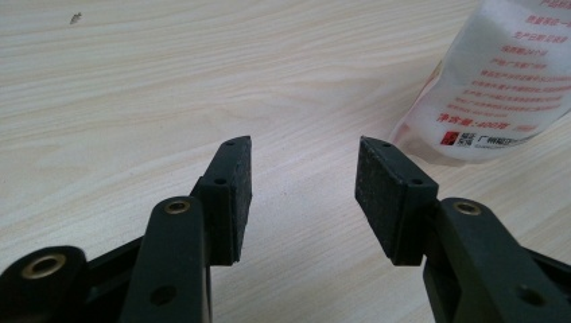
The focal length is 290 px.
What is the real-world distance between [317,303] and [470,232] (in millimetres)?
85

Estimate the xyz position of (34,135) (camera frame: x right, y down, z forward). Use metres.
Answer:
(-0.138, -0.015, 0.160)

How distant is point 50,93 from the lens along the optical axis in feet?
0.582

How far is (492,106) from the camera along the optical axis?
138 millimetres

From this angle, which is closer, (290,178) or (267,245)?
(267,245)

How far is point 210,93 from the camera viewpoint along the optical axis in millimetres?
193

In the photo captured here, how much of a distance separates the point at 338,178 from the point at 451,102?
0.225 feet

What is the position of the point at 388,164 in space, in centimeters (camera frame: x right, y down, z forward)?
(3.1, 0.1, 8.8)

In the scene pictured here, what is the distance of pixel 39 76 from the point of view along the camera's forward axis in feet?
0.604

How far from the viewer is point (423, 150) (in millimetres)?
174

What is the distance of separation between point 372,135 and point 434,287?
12.9 cm

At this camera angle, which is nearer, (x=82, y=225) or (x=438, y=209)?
(x=438, y=209)

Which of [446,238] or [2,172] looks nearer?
[446,238]

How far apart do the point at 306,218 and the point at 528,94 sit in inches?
4.60

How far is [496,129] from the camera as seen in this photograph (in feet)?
0.492

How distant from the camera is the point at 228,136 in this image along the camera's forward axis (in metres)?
0.175

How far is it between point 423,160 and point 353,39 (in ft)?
0.413

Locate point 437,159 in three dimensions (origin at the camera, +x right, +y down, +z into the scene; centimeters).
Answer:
(9.3, -0.1, 17.8)

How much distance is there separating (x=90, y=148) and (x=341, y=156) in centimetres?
14.2

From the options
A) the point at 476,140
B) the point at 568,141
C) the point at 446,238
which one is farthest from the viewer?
the point at 568,141

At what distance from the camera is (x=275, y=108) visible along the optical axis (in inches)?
7.59

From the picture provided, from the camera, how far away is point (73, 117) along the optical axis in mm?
169

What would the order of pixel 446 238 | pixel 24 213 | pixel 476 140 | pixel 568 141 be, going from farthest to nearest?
1. pixel 568 141
2. pixel 476 140
3. pixel 24 213
4. pixel 446 238
